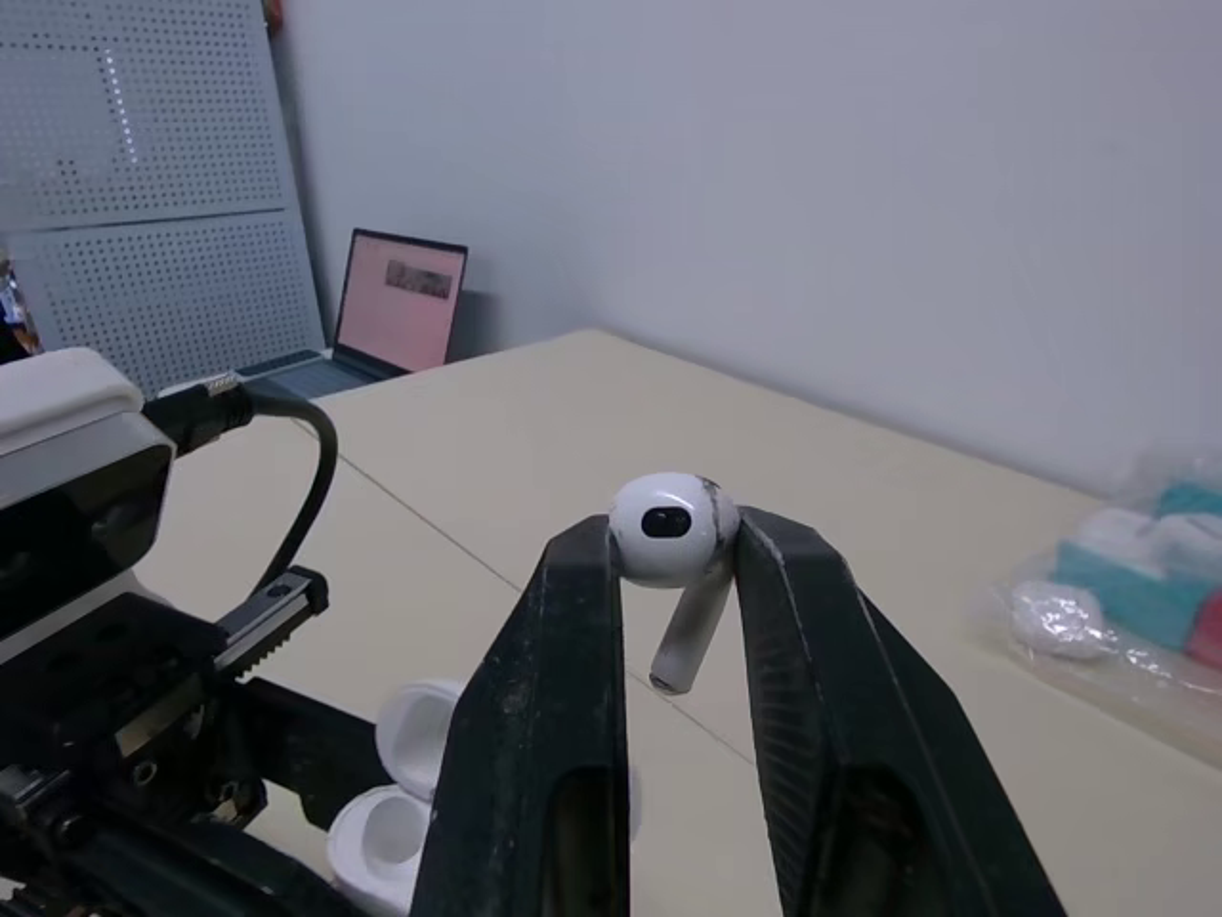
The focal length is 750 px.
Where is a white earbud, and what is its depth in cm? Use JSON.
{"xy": [665, 518], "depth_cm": 9.6}
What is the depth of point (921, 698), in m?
0.064
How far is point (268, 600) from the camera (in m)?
0.186
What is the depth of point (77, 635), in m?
0.151
